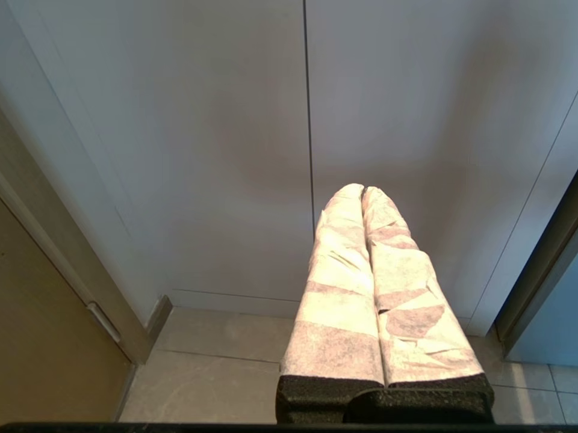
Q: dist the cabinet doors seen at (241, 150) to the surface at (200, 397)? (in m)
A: 0.736
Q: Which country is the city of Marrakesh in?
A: Morocco
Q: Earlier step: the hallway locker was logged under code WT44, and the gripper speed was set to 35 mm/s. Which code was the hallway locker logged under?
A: WT44
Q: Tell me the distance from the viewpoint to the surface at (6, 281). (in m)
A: 0.713
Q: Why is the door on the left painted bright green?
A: The door on the left isn't green; it's a brown, wood-like colour.
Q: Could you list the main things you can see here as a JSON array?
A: ["gripper fingers wrapped in pale tape", "white panels", "brown door", "door frame", "tiled floor"]
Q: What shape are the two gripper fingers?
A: Long and tapered, with rounded tips
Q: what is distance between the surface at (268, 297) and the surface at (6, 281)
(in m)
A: 0.692
